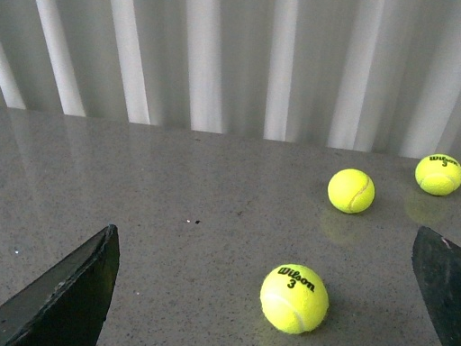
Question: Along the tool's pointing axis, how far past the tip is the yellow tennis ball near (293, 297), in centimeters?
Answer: 16 cm

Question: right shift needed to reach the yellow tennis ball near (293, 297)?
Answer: yes

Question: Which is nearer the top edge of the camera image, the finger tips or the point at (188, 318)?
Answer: the finger tips

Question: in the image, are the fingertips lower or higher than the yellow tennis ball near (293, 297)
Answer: higher

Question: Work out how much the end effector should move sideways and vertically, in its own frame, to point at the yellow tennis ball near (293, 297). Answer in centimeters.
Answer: right 5 cm, down 21 cm

